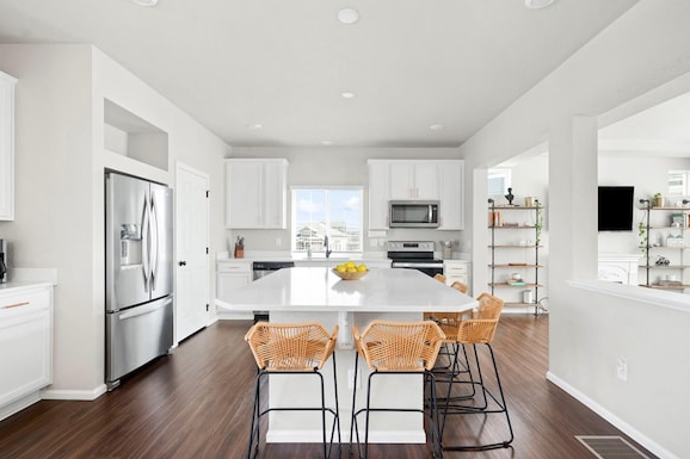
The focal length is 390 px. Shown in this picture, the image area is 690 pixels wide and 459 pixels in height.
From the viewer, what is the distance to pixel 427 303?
1999 mm

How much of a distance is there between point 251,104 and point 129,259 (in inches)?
81.7

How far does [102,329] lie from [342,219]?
3.93m

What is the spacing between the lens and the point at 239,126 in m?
5.24

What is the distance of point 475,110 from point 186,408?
13.4 ft

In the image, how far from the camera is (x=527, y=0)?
233 cm

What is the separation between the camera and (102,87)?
10.2 feet

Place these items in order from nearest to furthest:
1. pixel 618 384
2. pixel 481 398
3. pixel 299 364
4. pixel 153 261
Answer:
pixel 299 364 → pixel 618 384 → pixel 481 398 → pixel 153 261

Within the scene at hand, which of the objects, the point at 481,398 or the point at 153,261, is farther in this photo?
the point at 153,261

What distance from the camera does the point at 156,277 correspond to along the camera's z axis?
3735 millimetres

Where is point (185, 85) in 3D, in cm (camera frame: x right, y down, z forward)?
(-153, -139, 378)

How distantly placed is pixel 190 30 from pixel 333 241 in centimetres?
406

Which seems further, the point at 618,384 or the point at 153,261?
the point at 153,261

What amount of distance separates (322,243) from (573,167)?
408 cm

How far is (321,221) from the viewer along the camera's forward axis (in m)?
6.40

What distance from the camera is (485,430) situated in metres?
2.42

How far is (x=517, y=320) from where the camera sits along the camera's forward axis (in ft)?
18.6

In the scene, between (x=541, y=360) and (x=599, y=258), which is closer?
(x=541, y=360)

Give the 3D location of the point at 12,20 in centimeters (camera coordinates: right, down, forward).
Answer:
(-224, -141, 267)

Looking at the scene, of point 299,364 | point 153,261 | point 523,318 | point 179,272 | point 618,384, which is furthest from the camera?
point 523,318

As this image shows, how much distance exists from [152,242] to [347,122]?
2.71 meters

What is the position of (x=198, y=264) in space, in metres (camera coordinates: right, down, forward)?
(-1.86, 0.44, 4.95)

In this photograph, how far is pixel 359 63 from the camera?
129 inches
